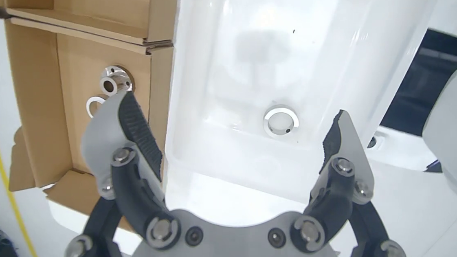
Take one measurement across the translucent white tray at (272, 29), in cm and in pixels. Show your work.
Physical size: about 30.5 cm
Edge pixels: (179, 17), (416, 49)
Size in the image = sqrt((416 - 179)^2 + (49 - 17)^2) = 239 px
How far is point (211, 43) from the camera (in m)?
0.27
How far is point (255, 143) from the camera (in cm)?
30.8
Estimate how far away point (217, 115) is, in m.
0.30
